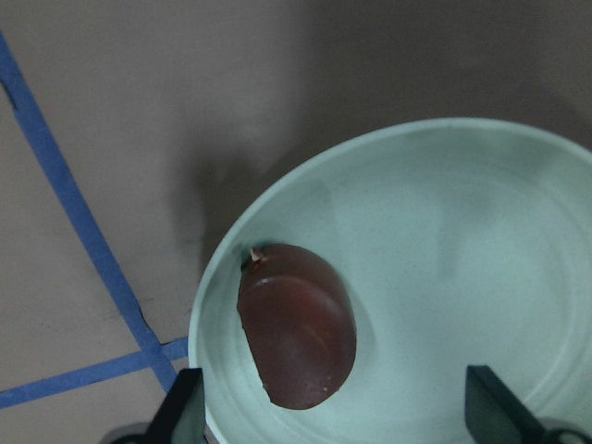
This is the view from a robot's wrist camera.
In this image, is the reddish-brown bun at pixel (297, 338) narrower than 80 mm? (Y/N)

Y

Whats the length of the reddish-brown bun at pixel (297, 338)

64 mm

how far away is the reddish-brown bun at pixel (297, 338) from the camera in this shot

155 mm

